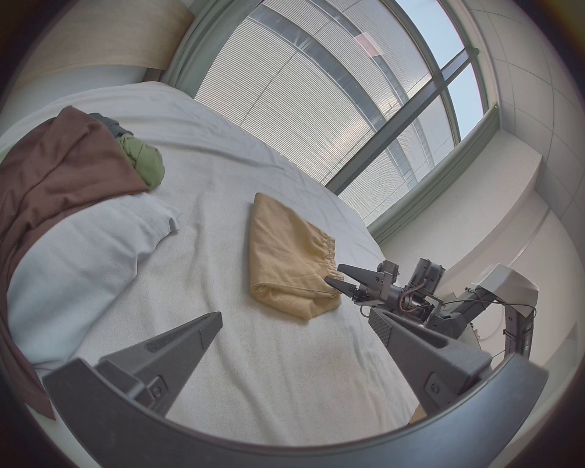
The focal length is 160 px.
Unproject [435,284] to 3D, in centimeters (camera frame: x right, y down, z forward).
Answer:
(25.3, 8.7, 21.2)

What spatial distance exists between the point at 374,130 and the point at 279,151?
2.828 ft

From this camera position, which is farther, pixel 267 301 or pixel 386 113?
pixel 386 113

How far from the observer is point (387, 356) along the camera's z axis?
327 mm

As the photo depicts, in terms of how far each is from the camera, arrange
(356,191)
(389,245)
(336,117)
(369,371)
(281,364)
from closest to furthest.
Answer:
1. (281,364)
2. (369,371)
3. (336,117)
4. (356,191)
5. (389,245)

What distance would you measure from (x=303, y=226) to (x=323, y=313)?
0.205 meters

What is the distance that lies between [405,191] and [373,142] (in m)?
0.773

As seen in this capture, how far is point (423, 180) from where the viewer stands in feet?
4.584

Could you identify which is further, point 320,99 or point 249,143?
point 320,99

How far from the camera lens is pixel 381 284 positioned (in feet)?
0.751

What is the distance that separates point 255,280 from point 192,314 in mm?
96

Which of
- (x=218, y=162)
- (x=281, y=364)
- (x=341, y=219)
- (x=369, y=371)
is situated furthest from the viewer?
(x=341, y=219)

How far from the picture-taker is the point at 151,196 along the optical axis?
18.0 cm

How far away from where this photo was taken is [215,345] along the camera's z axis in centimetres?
14.8

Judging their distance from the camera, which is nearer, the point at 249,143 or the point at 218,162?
the point at 218,162

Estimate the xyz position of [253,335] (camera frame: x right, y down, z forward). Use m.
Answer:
(-0.052, 0.135, 0.188)

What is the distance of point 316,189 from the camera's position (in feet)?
3.179

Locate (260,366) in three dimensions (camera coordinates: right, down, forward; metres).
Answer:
(-0.040, 0.167, 0.163)

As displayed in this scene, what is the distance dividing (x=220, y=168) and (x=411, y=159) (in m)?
1.805

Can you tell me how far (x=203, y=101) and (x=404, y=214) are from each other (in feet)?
7.246

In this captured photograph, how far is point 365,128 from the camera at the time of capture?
1.122 meters

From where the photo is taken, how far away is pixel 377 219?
1727mm

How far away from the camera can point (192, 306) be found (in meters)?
0.161
